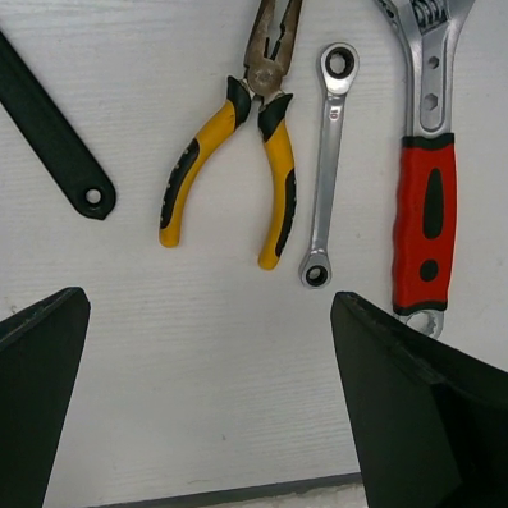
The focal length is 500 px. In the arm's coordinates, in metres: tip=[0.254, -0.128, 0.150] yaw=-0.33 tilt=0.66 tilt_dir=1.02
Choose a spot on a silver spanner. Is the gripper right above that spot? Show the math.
Silver spanner: pixel (339, 59)
Spot straight below the gripper: (179, 219)
Error right in the picture ≈ 0.088 m
Error up in the picture ≈ 0.085 m
Picture right, in the arm's axes = (cos(yaw), sin(yaw)) = (cos(-0.33), sin(-0.33)) = (0.946, -0.324)
Picture up, in the arm's axes = (-sin(yaw), cos(yaw)) = (0.324, 0.946)
Move = error right × picture right + error up × picture up = 0.088 × (0.946, -0.324) + 0.085 × (0.324, 0.946) = (0.111, 0.052) m
New position = tip + move = (0.254, -0.128) + (0.111, 0.052) = (0.365, -0.076) m
Length of the move = √(0.111² + 0.052²) = 0.123 m
Lined up (within 0.02 m)? 0.123 ≥ 0.02, so no
